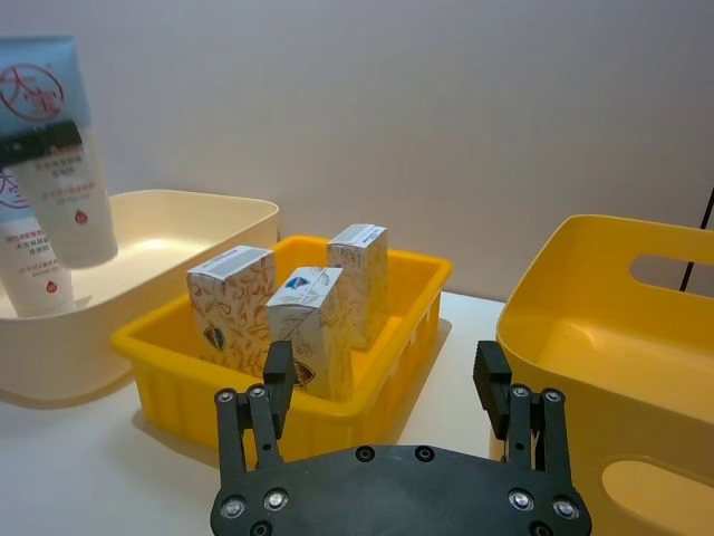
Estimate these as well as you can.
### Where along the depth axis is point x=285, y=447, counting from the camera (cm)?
25 centimeters or so.

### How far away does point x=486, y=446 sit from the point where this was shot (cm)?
Maybe 31 centimeters.

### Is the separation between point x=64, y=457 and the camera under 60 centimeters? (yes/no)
Yes.

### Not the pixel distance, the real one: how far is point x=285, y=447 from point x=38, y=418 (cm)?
I'd say 20 centimeters.

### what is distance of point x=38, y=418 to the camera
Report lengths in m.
Looks like 0.31 meters.

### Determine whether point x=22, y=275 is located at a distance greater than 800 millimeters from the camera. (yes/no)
No.

